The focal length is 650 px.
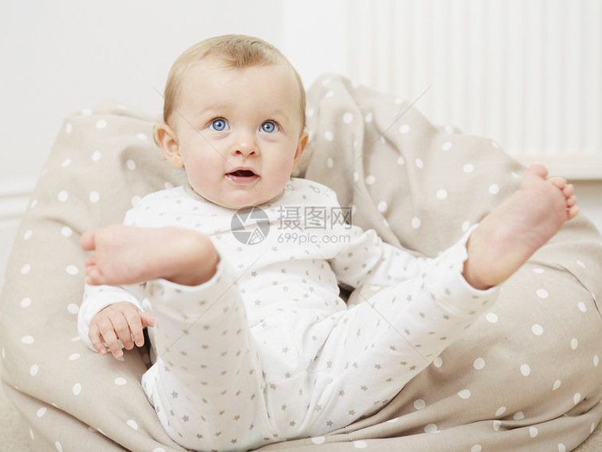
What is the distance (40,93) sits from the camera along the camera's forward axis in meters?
1.60

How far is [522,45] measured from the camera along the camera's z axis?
1811mm

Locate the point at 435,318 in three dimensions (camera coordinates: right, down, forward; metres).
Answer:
(0.13, 0.09, 0.62)

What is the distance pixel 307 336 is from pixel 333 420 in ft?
0.33

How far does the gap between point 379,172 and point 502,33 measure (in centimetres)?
91

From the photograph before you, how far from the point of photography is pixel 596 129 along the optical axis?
1.83 meters

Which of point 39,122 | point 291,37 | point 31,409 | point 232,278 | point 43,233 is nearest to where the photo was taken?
point 232,278

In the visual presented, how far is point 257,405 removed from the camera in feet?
2.21

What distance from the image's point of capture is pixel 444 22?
1.83 meters

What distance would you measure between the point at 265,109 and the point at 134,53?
967mm

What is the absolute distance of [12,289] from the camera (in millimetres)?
925

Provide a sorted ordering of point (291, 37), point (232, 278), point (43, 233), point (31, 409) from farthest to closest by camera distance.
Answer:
1. point (291, 37)
2. point (43, 233)
3. point (31, 409)
4. point (232, 278)

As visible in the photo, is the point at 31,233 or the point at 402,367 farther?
the point at 31,233

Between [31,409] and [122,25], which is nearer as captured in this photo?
[31,409]

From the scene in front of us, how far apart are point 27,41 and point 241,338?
125cm

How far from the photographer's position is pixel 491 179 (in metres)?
1.04

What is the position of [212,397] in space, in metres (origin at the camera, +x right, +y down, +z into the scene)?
(-0.09, 0.17, 0.63)

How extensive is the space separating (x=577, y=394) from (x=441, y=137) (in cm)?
49

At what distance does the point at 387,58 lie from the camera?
1.87 m

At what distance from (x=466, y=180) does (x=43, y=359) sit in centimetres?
68

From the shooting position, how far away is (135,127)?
3.60 ft

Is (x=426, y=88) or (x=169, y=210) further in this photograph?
(x=426, y=88)

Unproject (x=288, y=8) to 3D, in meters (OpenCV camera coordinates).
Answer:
(-0.04, -0.66, 1.99)
